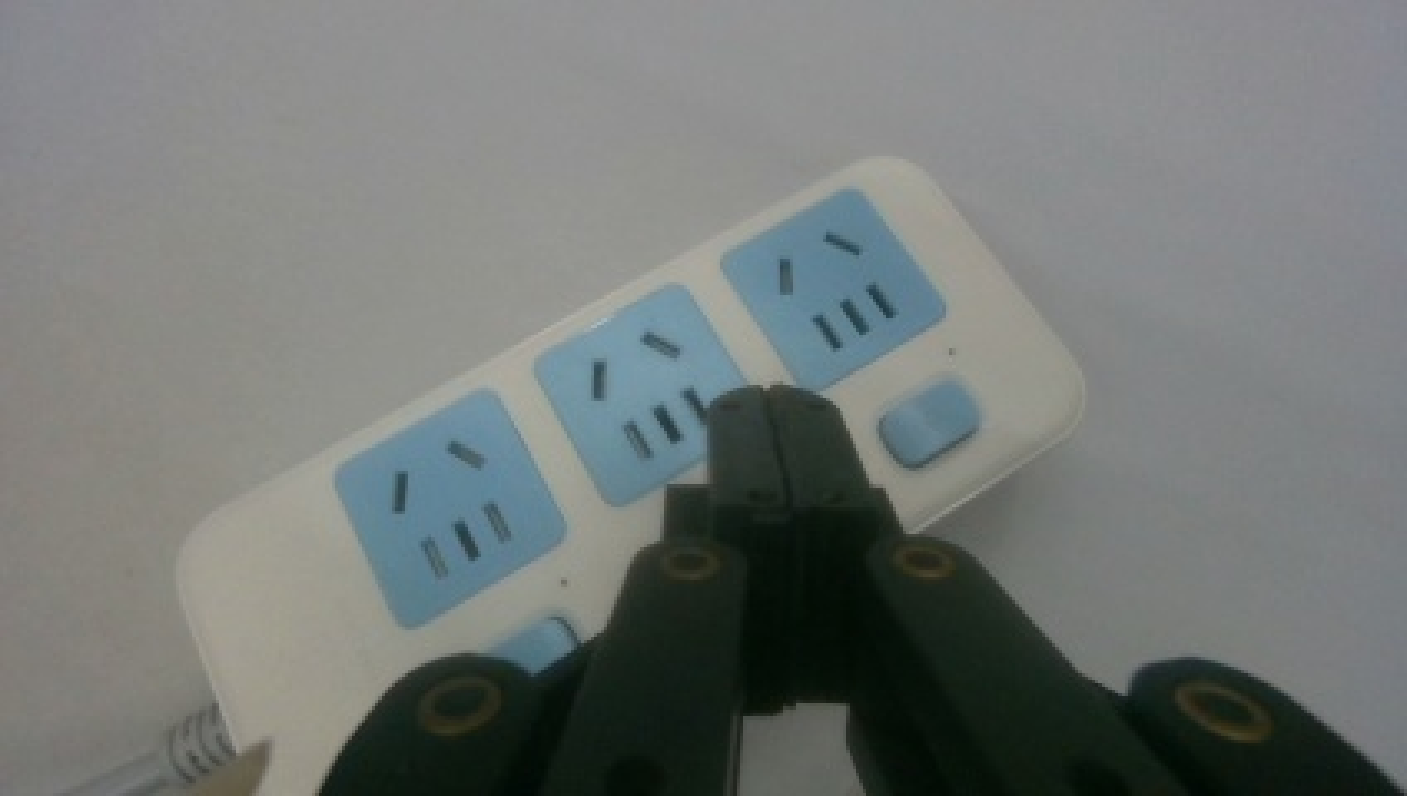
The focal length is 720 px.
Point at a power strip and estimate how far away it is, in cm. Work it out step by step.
Location: (443, 542)
Edge pixels: (222, 701), (1006, 282)
Size in pixels = √((1006 - 222)² + (701 - 282)²) = 889 px
Physical size ≈ 16.2 cm
Depth = focal length × physical size / size in pixels = 720 × 16.2 / 889 = 13.1 cm
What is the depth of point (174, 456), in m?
0.166
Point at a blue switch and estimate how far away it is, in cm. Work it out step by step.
Location: (934, 419)
Edge pixels: (891, 447), (970, 399)
Size in pixels = √((970 - 891)² + (447 - 399)²) = 92 px
Physical size ≈ 1.8 cm
Depth = focal length × physical size / size in pixels = 720 × 1.8 / 92 = 14.1 cm
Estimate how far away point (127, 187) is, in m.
0.187
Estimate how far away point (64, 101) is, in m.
0.196
